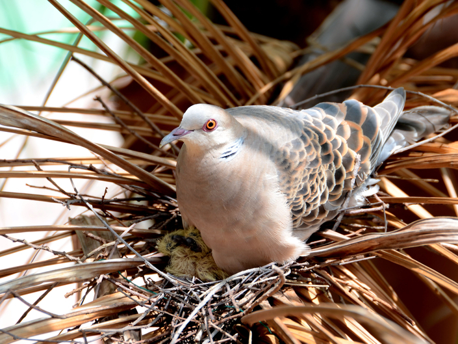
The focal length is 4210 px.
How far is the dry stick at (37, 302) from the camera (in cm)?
254.3
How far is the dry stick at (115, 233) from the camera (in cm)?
256.5
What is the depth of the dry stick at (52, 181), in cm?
257.6
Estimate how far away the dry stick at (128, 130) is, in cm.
264.2
